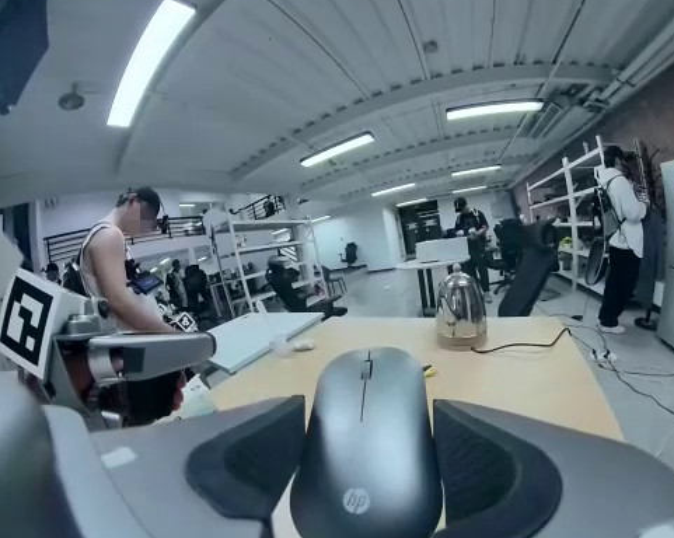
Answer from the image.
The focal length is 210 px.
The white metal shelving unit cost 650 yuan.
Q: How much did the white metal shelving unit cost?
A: The white metal shelving unit cost 650 yuan.
Q: Compute the depth of the point at (324, 150) in camera coordinates.
A: 2.90 m
Q: Assess if the mouse @ (365, 435) is at a larger distance from the camera than the point at (222, 293).
A: no
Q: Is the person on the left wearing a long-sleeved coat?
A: No, a sleeveless top.
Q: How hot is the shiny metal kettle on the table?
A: Can't tell from the photo.
Q: Where along the depth axis is the point at (196, 313), counting from the camera?
A: 3.71 m
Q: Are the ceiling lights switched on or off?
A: They're on.
